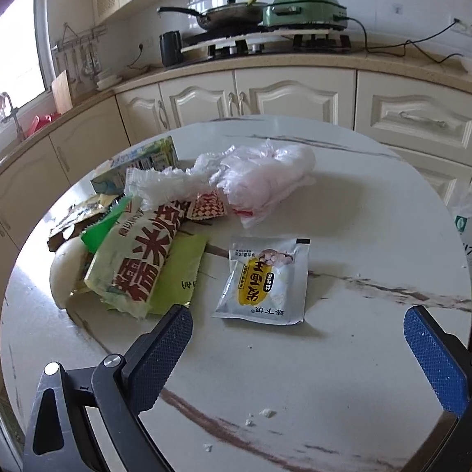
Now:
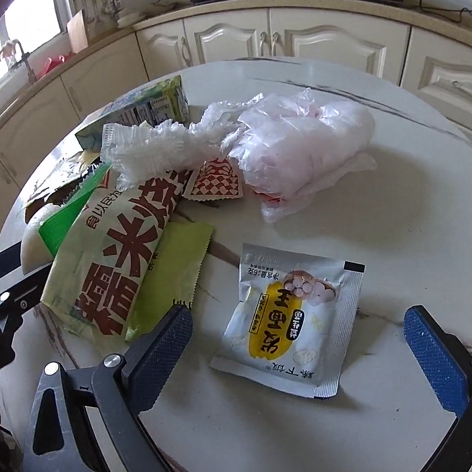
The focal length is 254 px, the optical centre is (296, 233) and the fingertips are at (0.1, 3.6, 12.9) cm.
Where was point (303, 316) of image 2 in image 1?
[273, 275]
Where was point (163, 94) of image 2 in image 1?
[161, 150]
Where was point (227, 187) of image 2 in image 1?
[216, 210]
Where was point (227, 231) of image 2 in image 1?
[218, 238]
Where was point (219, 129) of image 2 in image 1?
[207, 172]
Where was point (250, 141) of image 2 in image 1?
[230, 175]
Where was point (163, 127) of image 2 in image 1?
[167, 171]
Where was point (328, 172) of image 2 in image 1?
[283, 189]
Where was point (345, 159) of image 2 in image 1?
[294, 180]
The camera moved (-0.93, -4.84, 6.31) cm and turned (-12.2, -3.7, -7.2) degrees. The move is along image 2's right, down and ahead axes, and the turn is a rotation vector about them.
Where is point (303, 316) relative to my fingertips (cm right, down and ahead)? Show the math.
In image 1: (273, 275)
Lens distortion: small
With the camera's turn undone = (273, 275) rotated by (12.2, 3.7, 7.2) degrees = (288, 218)
Parallax in y = 218 − 316 = -98 px
Pixels from centre = 218 − 233 = -15 px
Depth = (focal length × move down − pixels from centre × move ahead) ÷ parallax = (254 × (-4.84) − (-15) × 6.31) ÷ (-98) = (-1229.36 − (-94.65)) ÷ (-98) = -1134.71 ÷ (-98) = 11.6 cm
Right of the camera = (x − centre x) × depth ÷ focal length = (303 − 296) × 11.6 ÷ 254 = 0.3 cm
Down from the camera = (y − centre y) × depth ÷ focal length = (316 − 233) × 11.6 ÷ 254 = 3.8 cm
Offset = (right, down, depth) − fingertips = (0.3, 3.8, 11.6) − (0.1, 3.6, 12.9) = (0.2, 0.2, -1.3) cm
Between the fingers? yes
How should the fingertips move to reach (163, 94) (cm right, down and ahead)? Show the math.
In image 1: (161, 150)
Lens distortion: too large to triangulate
Depth ≈ 18.8 cm
Right of the camera ≈ -12.5 cm
Down from the camera ≈ -13.1 cm
Offset = (right, down, depth) − fingertips = (-12.5, -13.1, 18.8) − (0.1, 3.6, 12.9) = (-12.6, -16.7, 5.9) cm
Between the fingers? no
